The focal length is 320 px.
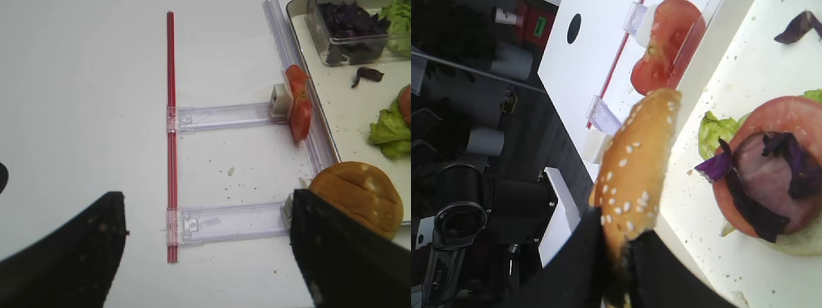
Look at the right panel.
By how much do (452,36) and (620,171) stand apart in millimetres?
3299

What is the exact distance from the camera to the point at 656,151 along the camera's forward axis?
0.304ft

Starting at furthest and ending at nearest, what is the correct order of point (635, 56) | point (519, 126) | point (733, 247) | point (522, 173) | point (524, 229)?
point (519, 126) > point (522, 173) > point (524, 229) > point (635, 56) > point (733, 247)

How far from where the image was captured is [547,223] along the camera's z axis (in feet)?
1.627

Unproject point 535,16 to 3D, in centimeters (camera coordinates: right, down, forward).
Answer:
(-39.7, -68.0, 158.0)

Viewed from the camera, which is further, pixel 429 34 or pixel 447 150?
pixel 447 150

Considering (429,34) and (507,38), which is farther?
(507,38)

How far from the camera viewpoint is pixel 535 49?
3255 millimetres

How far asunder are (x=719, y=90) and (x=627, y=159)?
0.217 m

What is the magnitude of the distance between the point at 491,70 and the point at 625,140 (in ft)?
10.964

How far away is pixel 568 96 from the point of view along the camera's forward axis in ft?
1.931

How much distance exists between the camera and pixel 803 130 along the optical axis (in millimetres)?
189

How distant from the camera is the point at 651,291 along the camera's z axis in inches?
2.74

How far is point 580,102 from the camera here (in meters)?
0.536

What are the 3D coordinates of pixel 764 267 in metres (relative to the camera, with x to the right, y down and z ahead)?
(0.100, 0.077, 0.224)

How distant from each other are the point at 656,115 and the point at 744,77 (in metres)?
0.197

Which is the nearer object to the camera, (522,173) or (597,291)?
(597,291)

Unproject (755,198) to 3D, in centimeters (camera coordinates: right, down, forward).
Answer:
(8.5, 2.7, 20.0)

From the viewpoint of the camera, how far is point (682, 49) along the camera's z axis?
290mm

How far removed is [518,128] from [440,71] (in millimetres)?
927

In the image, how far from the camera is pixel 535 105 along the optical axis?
3050mm

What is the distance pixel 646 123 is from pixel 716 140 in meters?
0.159

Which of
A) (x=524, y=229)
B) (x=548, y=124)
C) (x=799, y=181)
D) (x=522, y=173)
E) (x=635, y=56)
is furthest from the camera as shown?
(x=522, y=173)
